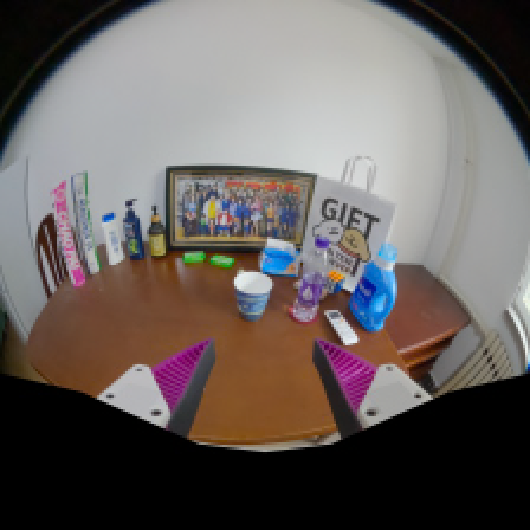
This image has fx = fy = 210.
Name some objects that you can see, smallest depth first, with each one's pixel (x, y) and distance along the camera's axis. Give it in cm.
- clear plastic bottle: [315, 268]; 46.3 cm
- blue detergent bottle: [375, 294]; 50.3 cm
- white remote control: [344, 330]; 50.4 cm
- blue paper cup: [254, 289]; 52.8 cm
- white gift bag: [356, 223]; 60.2 cm
- dark blue pump bottle: [131, 223]; 62.9 cm
- white shampoo bottle: [114, 251]; 64.0 cm
- blue tissue pack: [275, 261]; 72.2 cm
- green small packet: [221, 261]; 73.2 cm
- green small packet: [197, 256]; 74.4 cm
- framed group photo: [209, 207]; 76.7 cm

